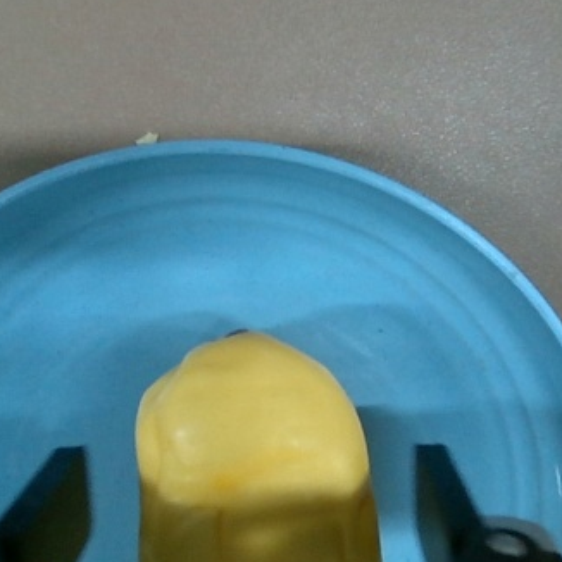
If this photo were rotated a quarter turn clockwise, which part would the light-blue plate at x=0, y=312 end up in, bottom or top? top
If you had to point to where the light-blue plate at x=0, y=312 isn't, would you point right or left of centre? right
